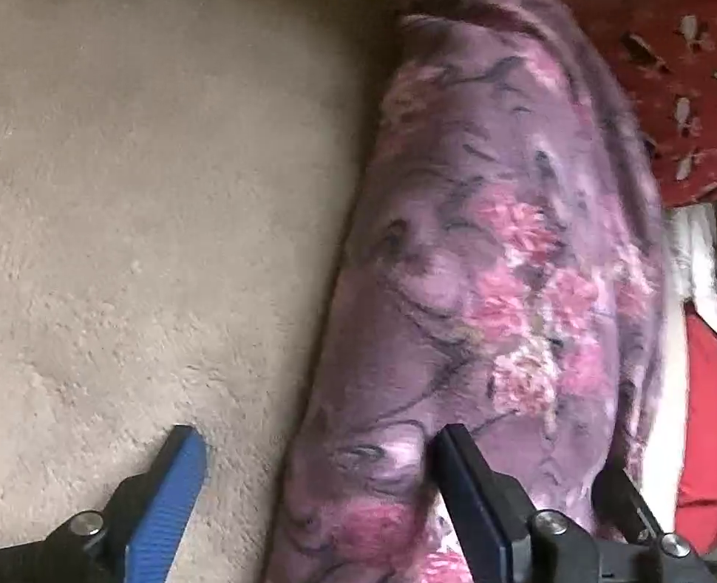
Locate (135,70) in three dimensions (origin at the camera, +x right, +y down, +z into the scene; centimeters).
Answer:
(-7.1, -7.4, 12.4)

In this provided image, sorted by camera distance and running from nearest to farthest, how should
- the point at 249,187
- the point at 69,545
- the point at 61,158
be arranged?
the point at 69,545 < the point at 61,158 < the point at 249,187

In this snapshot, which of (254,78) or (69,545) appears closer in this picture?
(69,545)

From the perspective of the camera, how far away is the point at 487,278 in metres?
0.137

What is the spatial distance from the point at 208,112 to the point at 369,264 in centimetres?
7.3

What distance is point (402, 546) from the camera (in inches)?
4.22

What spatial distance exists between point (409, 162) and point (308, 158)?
0.035m

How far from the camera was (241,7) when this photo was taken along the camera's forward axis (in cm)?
15.8

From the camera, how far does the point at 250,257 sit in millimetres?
136

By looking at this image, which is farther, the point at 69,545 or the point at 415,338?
the point at 415,338

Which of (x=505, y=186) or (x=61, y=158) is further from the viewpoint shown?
(x=505, y=186)

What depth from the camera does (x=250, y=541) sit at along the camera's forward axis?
124mm

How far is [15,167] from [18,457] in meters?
0.081

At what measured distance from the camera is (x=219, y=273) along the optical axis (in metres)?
0.129

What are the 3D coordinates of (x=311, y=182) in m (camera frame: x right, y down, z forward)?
(-0.016, -0.038, 0.155)

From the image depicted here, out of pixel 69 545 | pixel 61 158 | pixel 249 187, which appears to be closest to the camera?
pixel 69 545

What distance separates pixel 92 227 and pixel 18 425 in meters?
0.058

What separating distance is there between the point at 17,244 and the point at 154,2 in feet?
0.351

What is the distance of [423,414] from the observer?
0.120m

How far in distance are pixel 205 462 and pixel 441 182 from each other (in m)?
0.113

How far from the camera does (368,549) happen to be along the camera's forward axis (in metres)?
0.108

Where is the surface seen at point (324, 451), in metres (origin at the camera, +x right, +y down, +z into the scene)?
(-0.009, 0.044, 0.120)

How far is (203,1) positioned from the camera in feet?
0.485
